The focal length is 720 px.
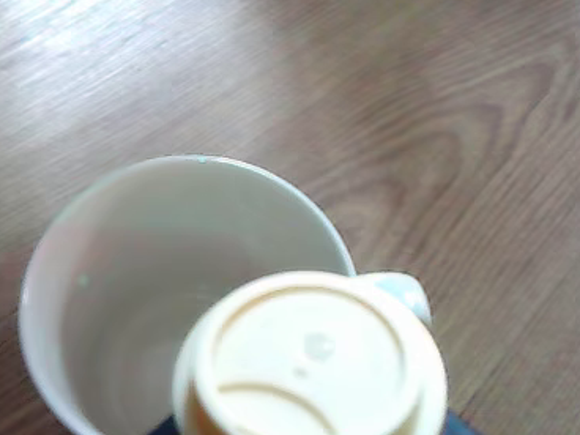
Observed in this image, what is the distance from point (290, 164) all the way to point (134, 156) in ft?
0.22

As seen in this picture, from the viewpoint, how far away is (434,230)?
0.30m

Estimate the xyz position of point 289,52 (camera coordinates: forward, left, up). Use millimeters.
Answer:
(341, 0, 78)

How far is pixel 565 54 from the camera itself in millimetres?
370

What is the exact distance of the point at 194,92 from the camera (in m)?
0.32

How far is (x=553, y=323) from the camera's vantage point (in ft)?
0.95

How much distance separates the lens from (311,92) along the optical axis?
331 millimetres

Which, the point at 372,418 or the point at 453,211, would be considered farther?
the point at 453,211

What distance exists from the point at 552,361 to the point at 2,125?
241 millimetres

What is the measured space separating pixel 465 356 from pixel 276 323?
0.20m

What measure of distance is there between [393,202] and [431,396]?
22.2 centimetres

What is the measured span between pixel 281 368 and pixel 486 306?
0.22m

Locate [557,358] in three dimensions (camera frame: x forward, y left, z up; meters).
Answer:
(0.283, -0.104, -0.055)

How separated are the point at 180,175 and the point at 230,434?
4.82 inches

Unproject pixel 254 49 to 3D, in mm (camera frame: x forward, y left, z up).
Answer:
(339, 17, 79)

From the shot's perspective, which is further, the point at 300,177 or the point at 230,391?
the point at 300,177

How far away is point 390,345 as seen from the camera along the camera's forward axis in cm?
9.0

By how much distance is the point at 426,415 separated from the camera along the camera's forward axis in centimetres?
8.7

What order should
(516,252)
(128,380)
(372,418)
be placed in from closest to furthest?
(372,418), (128,380), (516,252)

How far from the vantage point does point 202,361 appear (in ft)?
0.28

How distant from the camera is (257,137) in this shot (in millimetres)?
313

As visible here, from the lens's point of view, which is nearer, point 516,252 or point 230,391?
point 230,391

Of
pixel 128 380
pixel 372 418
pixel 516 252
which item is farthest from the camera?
pixel 516 252
